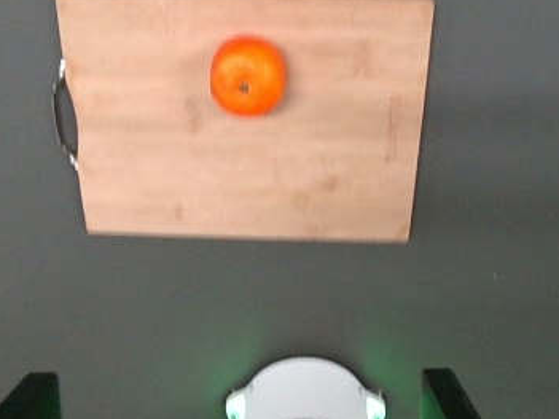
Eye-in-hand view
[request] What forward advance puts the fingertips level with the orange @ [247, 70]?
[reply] 35.5 centimetres along the approach axis.
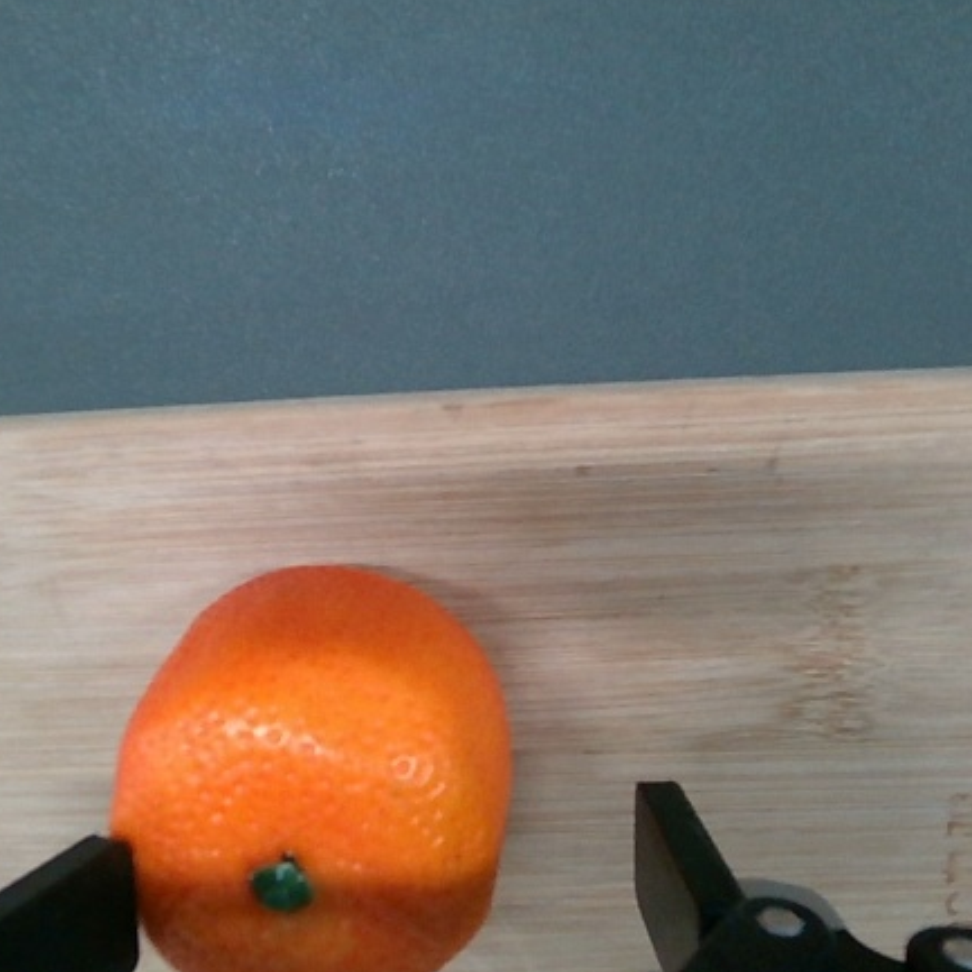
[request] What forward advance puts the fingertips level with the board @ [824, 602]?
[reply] 0.8 centimetres along the approach axis.
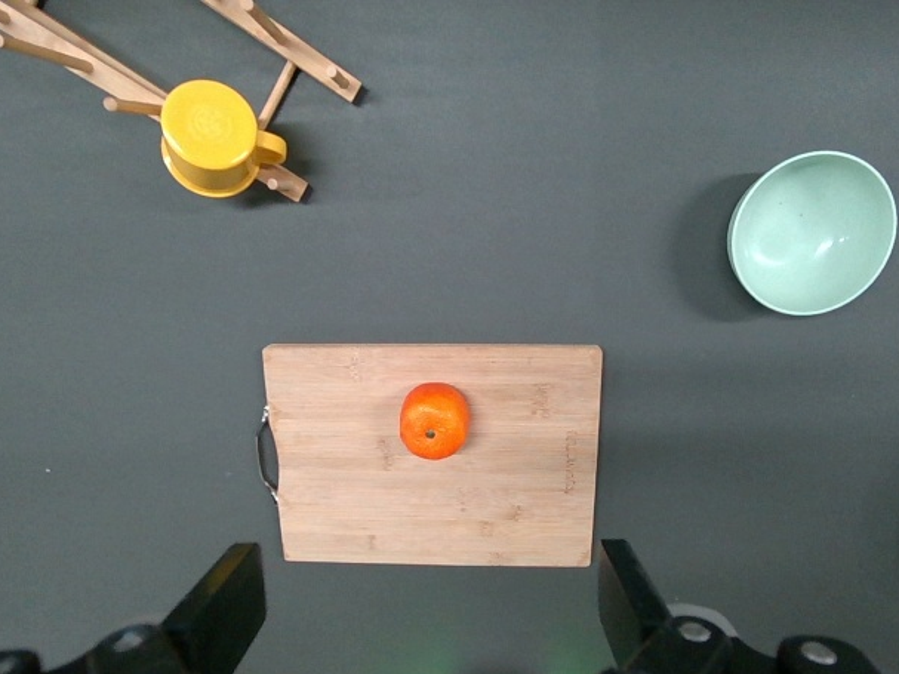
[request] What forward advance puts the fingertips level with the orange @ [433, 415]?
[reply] 35.2 centimetres along the approach axis.
